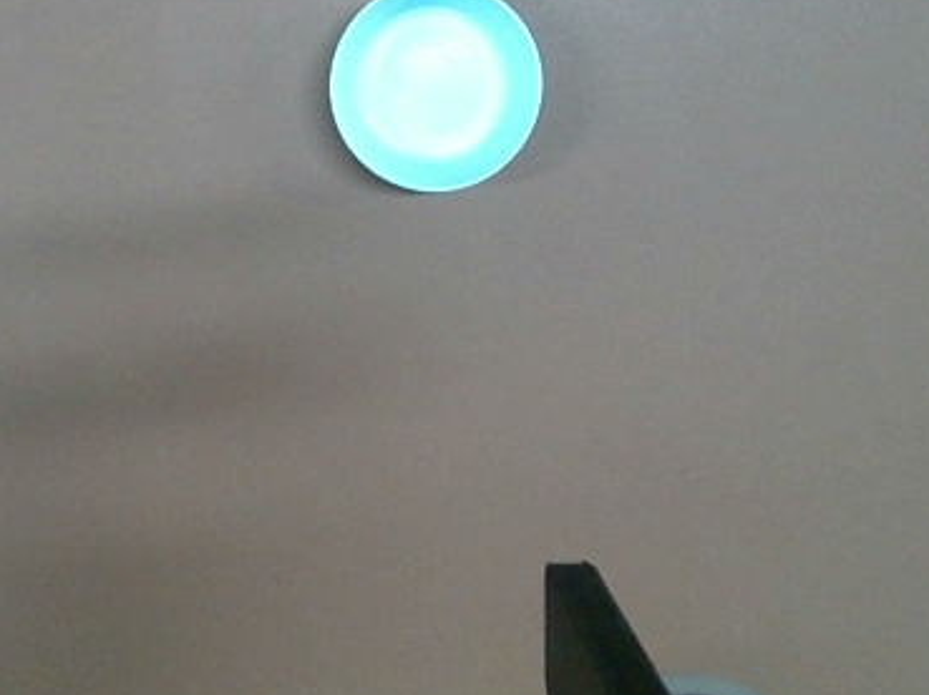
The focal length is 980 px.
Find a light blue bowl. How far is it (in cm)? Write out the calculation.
Pixel: (436, 61)
Edges: (331, 85), (542, 85)
Span in the image = 542 - 331 = 211 px
Physical span ~ 12.5 cm
Distance from the camera = focal length * physical span / span in the image = 980 * 12.5 / 211 = 58.1 cm
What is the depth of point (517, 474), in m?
0.633
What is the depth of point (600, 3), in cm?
58.4
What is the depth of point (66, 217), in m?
0.621
